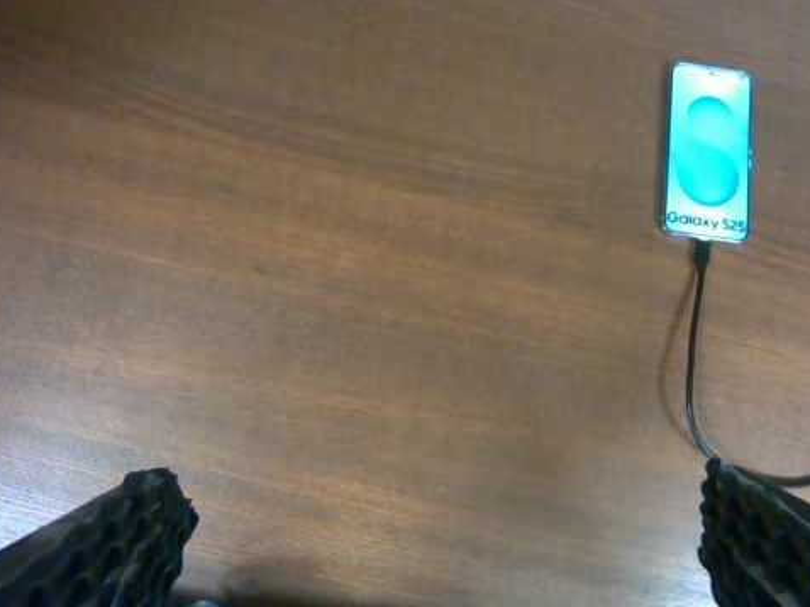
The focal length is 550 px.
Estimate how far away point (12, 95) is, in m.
0.40
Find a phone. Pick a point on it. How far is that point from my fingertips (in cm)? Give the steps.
Where the fingertips would meet: at (444, 497), depth ≈ 9.5 cm
Phone: at (707, 197), depth ≈ 43.7 cm
Forward = object depth - fingertip depth = 43.7 - 9.5 = 34.2 cm
Right of the fingertips ≈ 20.6 cm
Down from the fingertips ≈ -11.7 cm
Total distance = sqrt(forward^2 + right^2 + down^2) = sqrt(34.2^2 + 20.6^2 + (-11.7)^2) = 41.6 cm
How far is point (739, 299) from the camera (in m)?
0.43
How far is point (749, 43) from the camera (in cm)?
47.0
